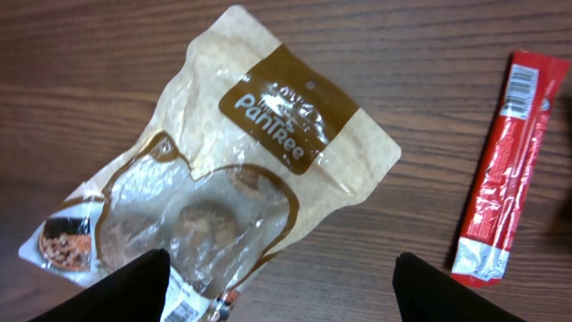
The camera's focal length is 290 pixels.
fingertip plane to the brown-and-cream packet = 4 in
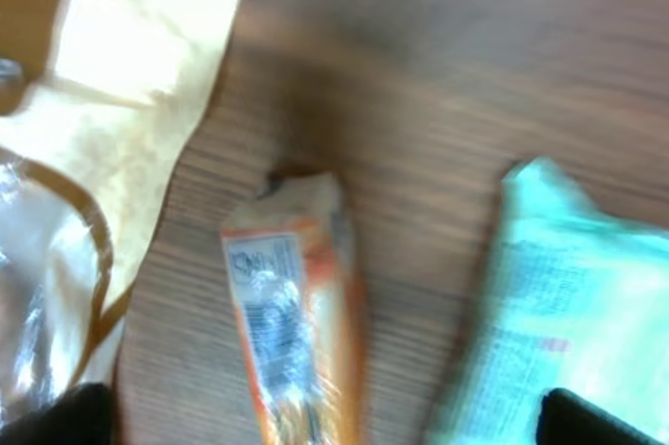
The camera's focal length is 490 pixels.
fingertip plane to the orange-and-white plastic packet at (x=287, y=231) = 1 in
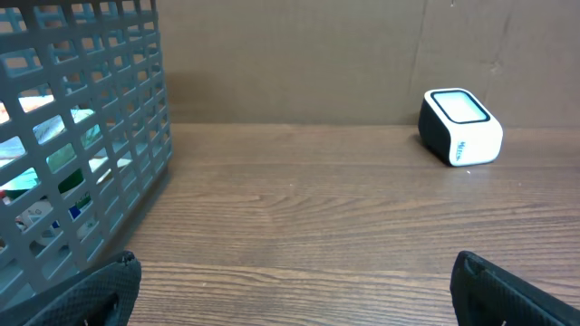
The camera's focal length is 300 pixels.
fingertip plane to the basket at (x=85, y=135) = 6 in
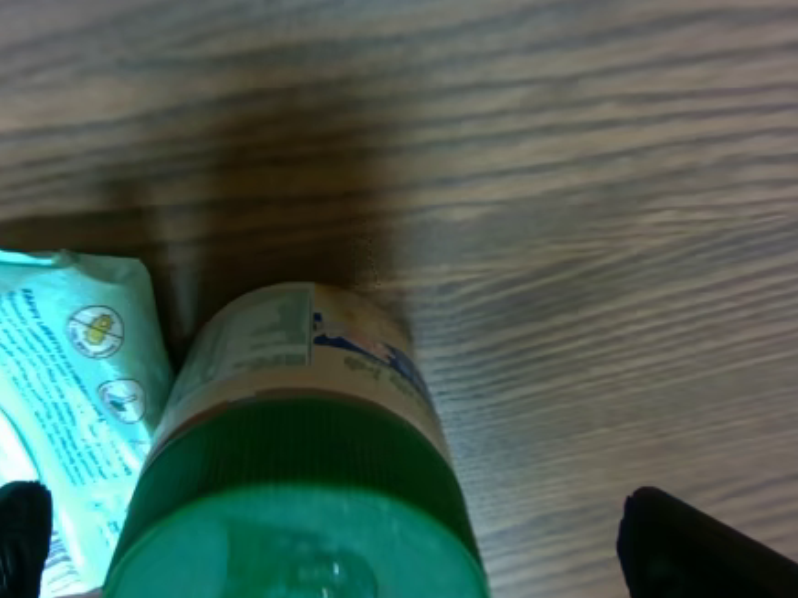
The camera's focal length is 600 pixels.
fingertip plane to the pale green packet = 2 in
